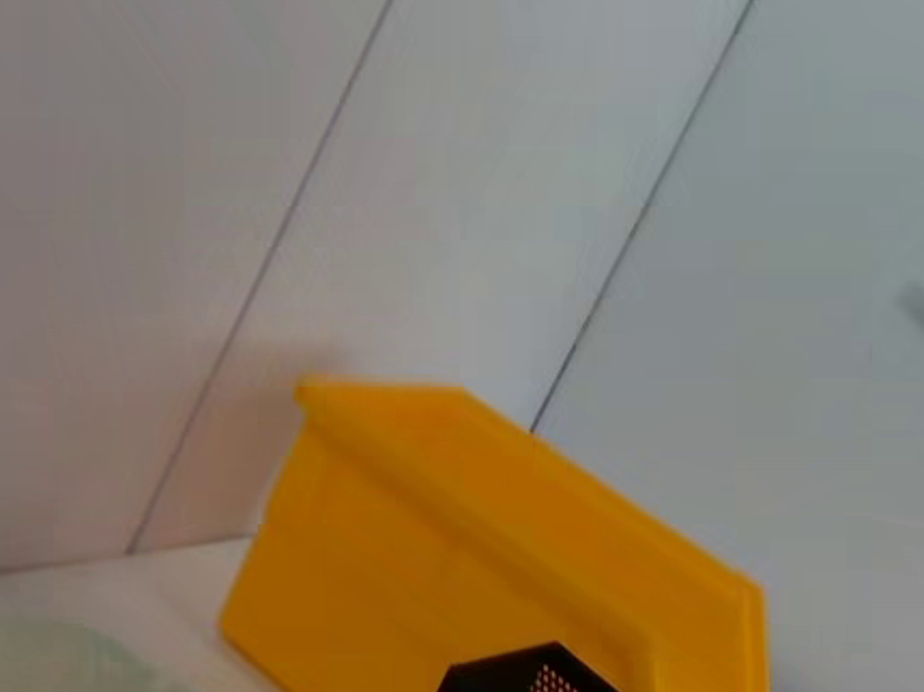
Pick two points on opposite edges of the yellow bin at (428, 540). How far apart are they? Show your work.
Physical size ≈ 20.2 cm
Edges: (250, 551), (701, 551)
Apparent size = 701 - 250 = 451 px
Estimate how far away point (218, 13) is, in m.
0.499
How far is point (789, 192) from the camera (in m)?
0.892
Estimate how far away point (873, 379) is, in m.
0.861
